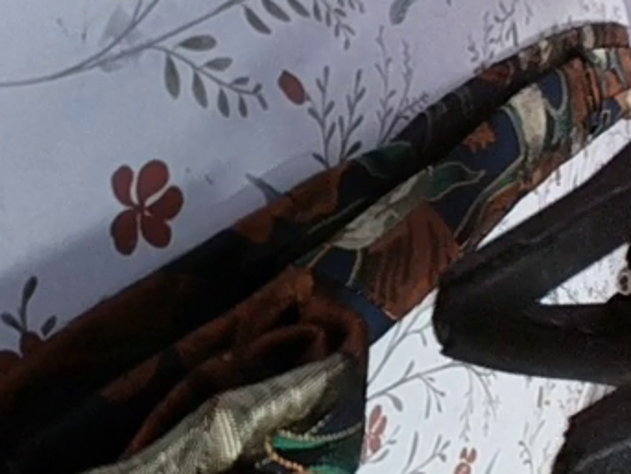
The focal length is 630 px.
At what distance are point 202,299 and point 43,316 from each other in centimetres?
2.9

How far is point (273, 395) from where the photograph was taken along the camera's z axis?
8.9 cm

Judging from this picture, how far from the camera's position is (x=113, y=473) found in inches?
2.83

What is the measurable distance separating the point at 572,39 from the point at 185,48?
26.1 cm

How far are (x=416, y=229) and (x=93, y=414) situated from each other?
0.092 m

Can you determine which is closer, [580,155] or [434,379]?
[434,379]

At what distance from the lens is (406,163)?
0.522 feet

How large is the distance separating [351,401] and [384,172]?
0.065 metres

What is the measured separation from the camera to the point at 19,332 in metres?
0.088

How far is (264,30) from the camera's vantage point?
129mm

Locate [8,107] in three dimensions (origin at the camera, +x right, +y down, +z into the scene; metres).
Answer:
(-0.046, -0.019, 0.085)

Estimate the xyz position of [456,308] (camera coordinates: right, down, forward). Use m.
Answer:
(0.024, 0.012, 0.103)

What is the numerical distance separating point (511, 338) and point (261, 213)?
0.176 ft

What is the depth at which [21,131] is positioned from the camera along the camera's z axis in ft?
0.285

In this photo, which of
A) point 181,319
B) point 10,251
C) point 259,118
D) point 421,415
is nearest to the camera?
point 10,251

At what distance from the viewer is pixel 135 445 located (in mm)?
85

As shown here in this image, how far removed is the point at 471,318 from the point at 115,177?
65 millimetres

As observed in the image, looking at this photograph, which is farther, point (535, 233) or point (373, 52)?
point (373, 52)

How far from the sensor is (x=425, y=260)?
158mm

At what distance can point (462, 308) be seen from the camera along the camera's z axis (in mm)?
104

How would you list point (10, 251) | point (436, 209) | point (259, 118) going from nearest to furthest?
point (10, 251) < point (259, 118) < point (436, 209)

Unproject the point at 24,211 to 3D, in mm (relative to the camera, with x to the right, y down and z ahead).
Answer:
(-44, -3, 88)

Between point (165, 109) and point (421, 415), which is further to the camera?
point (421, 415)
